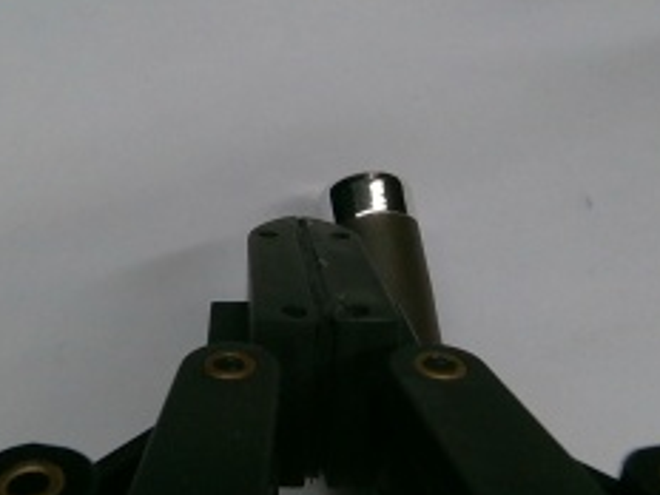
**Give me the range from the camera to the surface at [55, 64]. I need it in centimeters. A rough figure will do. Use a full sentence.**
From the lens, the surface at [55, 64] is about 15 cm away.

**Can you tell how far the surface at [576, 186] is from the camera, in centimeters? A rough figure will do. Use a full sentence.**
In camera coordinates, the surface at [576, 186] has a depth of 15 cm.

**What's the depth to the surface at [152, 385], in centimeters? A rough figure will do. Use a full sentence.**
The camera is separated from the surface at [152, 385] by 12 cm.

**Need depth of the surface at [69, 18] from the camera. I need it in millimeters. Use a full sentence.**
The surface at [69, 18] is at a depth of 155 mm.

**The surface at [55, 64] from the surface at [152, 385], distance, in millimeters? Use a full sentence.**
From the surface at [55, 64] to the surface at [152, 385] it is 85 mm.

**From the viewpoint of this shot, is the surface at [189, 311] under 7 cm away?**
No.

